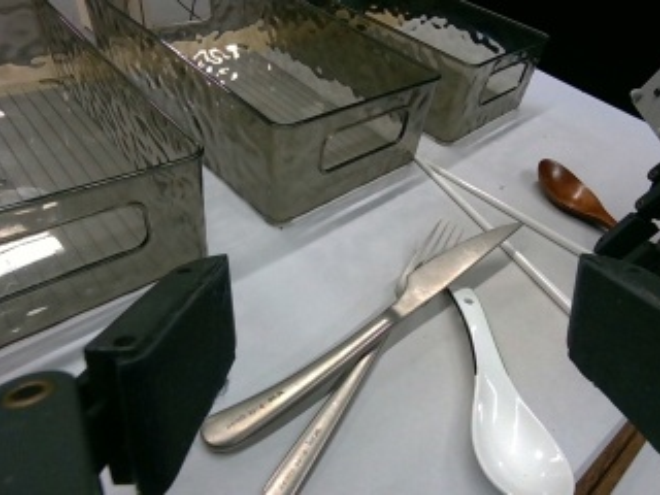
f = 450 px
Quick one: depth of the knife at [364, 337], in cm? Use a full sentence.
The camera sees the knife at [364, 337] at a depth of 23.9 cm.
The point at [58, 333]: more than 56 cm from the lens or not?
no
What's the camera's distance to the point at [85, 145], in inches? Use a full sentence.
The distance between the lens and the point at [85, 145] is 13.3 in.
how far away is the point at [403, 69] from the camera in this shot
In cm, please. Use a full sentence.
Measured from the camera, the point at [403, 69] is 33.2 cm away.
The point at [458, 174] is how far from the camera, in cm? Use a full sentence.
From where the picture was taken, the point at [458, 174] is about 37.4 cm away.
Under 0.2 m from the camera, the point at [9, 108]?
no
